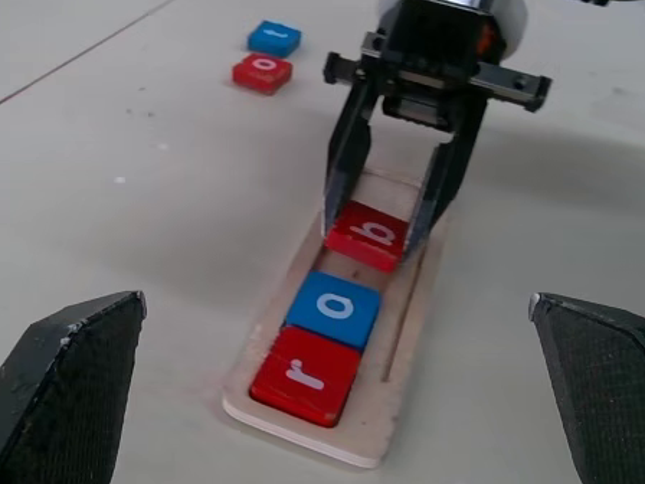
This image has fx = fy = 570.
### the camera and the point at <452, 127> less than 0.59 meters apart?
yep

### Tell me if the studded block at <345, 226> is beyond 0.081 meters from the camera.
not found

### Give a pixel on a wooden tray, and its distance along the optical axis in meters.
<390, 399>, 0.199 meters

